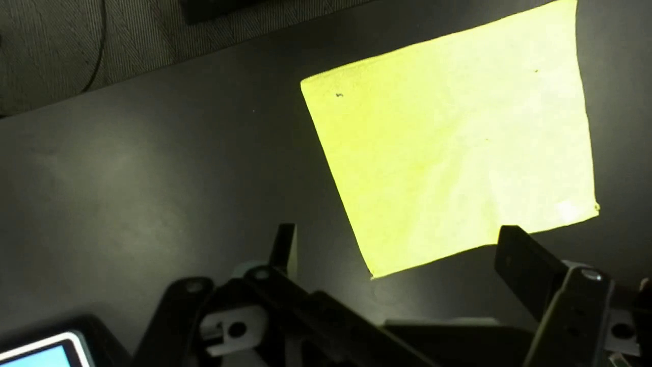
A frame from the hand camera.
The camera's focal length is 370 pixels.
Query: Is point <31, 96> at a shallower depth than the towel at <454, 137>? (Y/N)
Result: N
Query: closer to camera: point <463, 38> or point <335, 312>?
Result: point <335, 312>
Query: Along the optical axis, what's the offset from point <318, 175> to point <182, 36>?
Result: approximately 671 mm
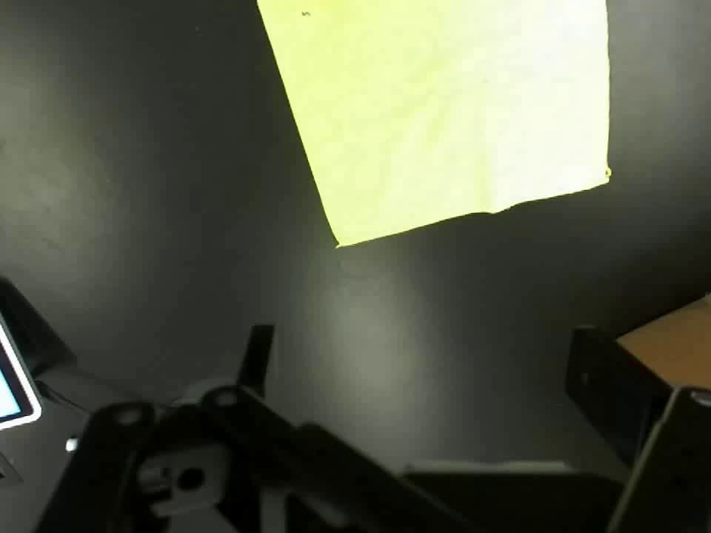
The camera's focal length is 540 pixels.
Query: Along the optical axis, what's the offset from the towel at <454, 110> to point <551, 403>?
Result: approximately 263 mm
